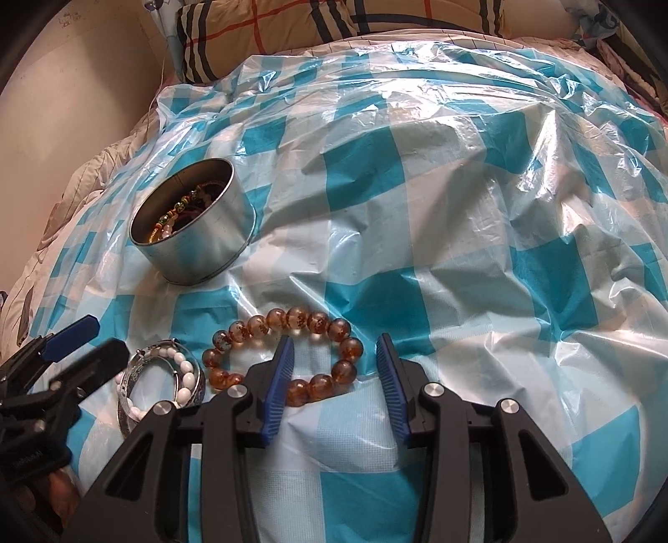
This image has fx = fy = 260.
What's the z-distance of the spot at (427, 113) from the camera (inches)? Leave out the unit.

6.6

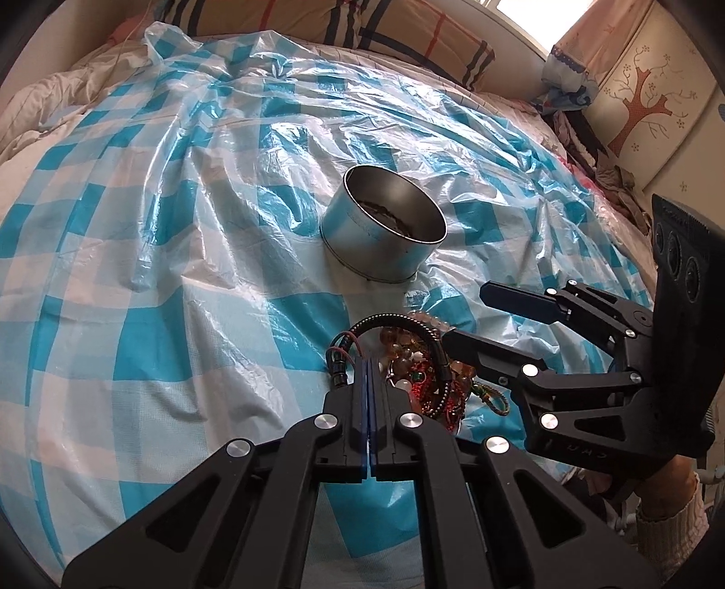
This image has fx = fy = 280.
What's the z-distance of the spot at (230, 336) from the camera (inches)? Leave out the unit.

5.5

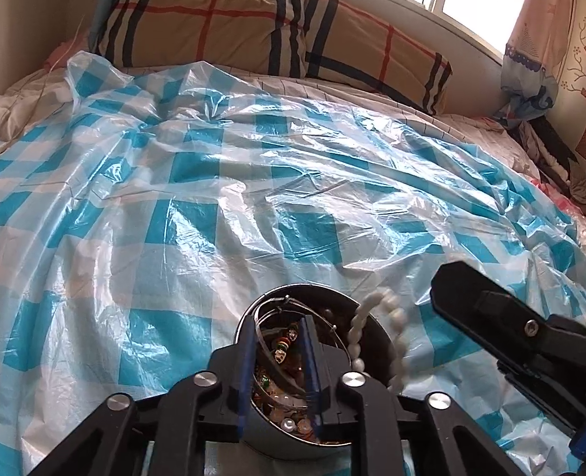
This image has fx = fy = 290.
What's the z-distance of the spot at (239, 49) from the camera (inches)? Leave out the unit.

26.2

